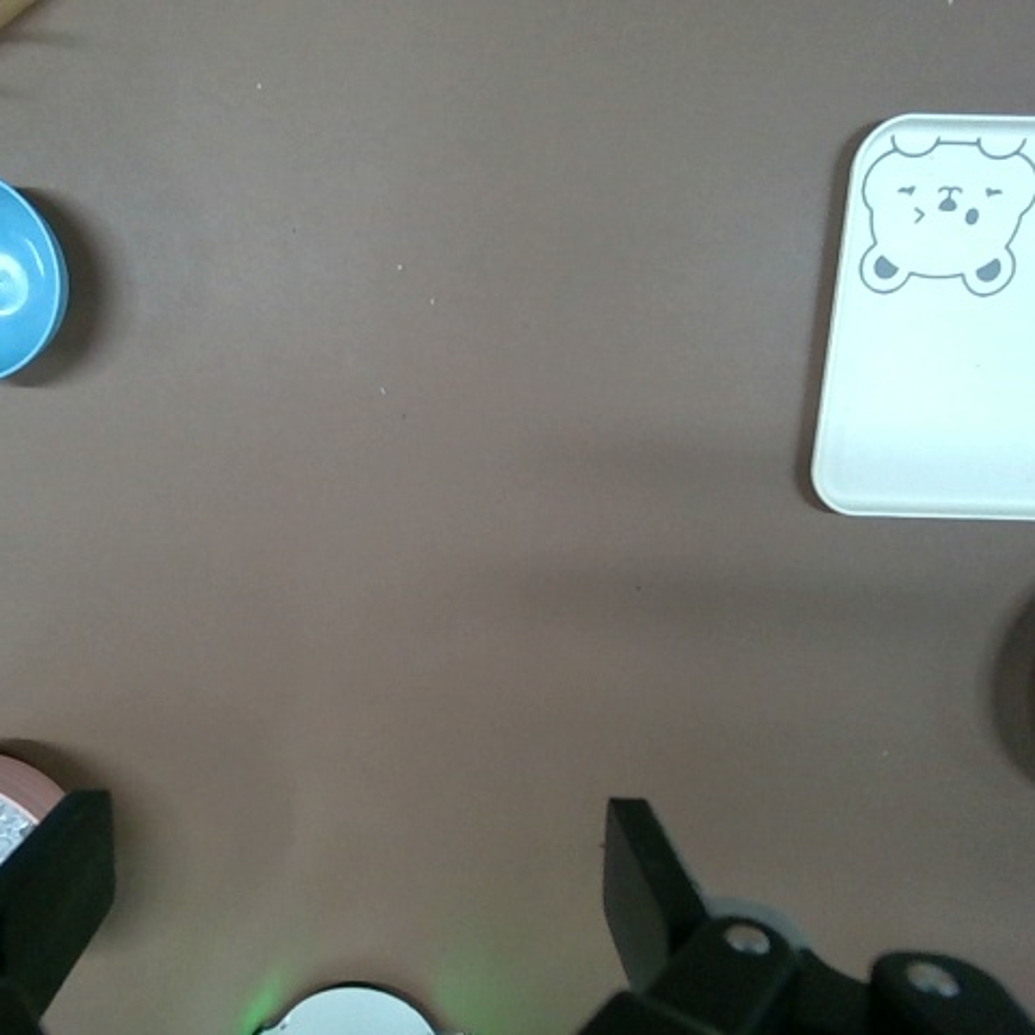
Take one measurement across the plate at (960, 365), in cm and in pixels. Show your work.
Actual size ≈ 26.9 cm
Edges: (954, 515), (963, 117)
Size in pixels = √((963 - 954)² + (515 - 117)²) = 398 px
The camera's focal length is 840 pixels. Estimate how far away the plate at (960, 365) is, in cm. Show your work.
Distance = focal length · actual size / size in pixels = 840 · 26.9 / 398 = 56.8 cm
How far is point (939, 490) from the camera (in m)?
0.60
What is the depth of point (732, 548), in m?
0.61
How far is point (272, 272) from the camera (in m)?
0.58
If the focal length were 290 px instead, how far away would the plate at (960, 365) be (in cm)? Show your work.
Distance = focal length · actual size / size in pixels = 290 · 26.9 / 398 = 19.6 cm
